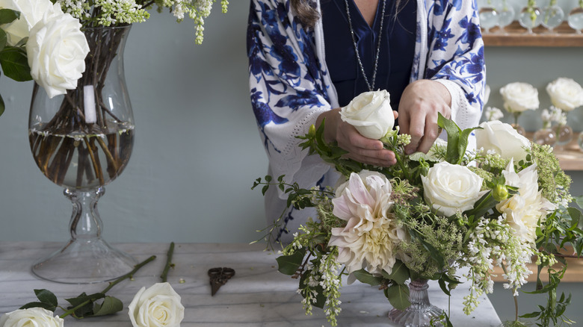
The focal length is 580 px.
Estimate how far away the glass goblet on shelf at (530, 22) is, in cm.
175.9
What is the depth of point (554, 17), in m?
1.76
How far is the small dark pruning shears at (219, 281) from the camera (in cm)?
92.7
